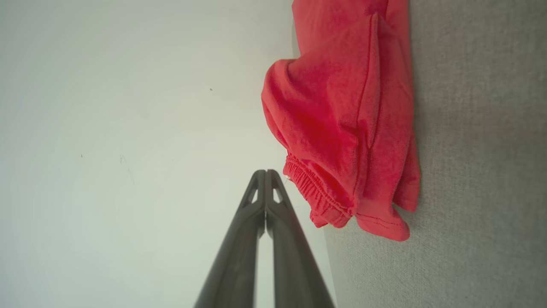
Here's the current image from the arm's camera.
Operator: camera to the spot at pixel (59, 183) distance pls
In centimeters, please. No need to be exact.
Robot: approx. 56 cm
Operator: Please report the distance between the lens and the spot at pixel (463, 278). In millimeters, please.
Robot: approx. 175 mm
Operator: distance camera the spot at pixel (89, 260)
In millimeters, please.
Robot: approx. 622 mm
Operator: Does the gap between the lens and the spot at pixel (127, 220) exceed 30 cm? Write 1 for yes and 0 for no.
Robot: 1
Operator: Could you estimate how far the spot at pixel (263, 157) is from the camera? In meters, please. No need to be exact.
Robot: approx. 0.59 m
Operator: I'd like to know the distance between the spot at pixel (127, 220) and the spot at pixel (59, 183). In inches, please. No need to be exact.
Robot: approx. 8 in
